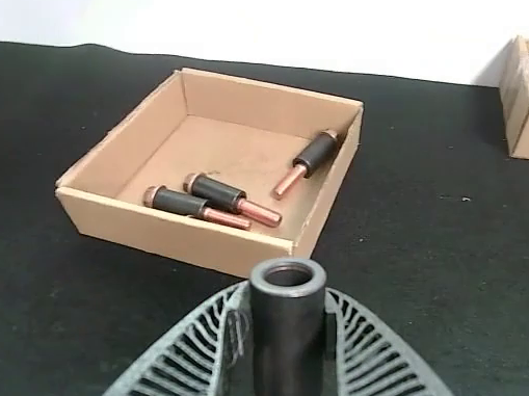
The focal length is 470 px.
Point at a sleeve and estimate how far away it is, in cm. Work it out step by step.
Pixel: (285, 335)
Edge pixels: (254, 334), (323, 334)
Size in pixels = 323 - 254 = 69 px
Actual size ≈ 1.8 cm
Depth = focal length × actual size / size in pixels = 470 × 1.8 / 69 = 12.3 cm
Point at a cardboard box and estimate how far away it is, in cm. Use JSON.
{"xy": [159, 227], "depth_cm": 28.6}
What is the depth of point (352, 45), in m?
0.450
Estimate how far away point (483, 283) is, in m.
0.296
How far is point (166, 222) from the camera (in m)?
0.281
